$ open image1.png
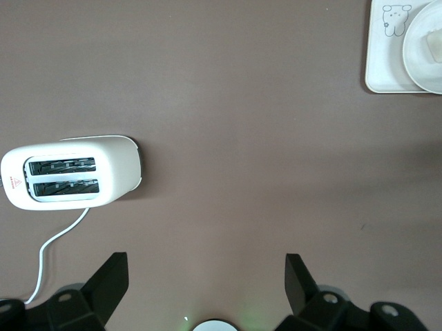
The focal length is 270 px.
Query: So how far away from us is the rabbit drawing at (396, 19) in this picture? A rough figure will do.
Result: ~58 cm
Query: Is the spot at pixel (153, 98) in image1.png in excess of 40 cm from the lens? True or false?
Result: True
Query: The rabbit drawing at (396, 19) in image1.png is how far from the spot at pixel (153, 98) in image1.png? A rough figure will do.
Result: ~56 cm
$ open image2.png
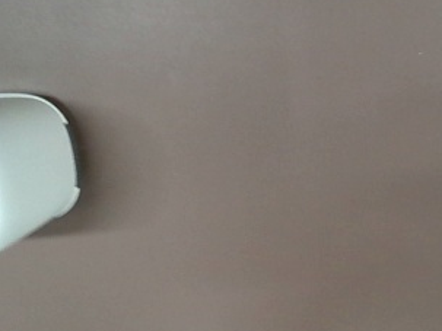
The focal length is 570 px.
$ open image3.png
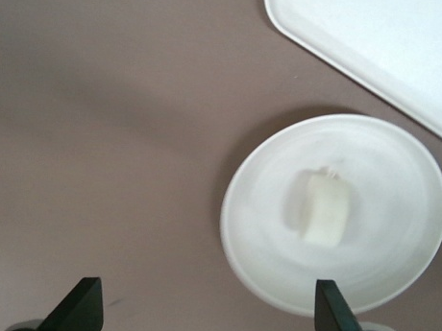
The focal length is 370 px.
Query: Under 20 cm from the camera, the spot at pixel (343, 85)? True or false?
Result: False
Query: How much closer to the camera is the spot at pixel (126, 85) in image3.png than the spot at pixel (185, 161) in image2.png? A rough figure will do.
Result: 30 cm
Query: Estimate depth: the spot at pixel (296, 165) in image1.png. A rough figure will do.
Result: ~64 cm
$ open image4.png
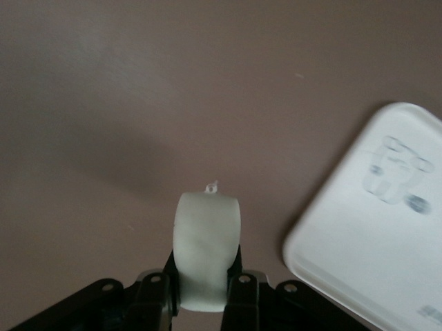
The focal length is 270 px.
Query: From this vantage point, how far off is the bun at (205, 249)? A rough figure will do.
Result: ~13 cm
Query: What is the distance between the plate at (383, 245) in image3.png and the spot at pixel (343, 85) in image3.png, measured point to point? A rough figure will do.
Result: ~16 cm
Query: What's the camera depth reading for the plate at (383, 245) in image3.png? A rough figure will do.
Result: ~36 cm
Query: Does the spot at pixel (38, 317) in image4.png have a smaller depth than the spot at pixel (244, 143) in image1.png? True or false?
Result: True
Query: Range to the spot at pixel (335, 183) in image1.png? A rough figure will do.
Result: ~64 cm
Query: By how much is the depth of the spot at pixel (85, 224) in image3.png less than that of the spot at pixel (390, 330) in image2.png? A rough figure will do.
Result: 26 cm
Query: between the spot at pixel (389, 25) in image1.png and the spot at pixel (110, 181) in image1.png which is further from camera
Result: The spot at pixel (389, 25) in image1.png
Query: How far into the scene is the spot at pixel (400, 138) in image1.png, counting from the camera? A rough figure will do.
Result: ~62 cm
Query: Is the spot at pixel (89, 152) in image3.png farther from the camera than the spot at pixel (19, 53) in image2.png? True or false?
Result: False
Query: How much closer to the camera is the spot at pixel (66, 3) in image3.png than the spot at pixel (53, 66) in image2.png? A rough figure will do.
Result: 32 cm
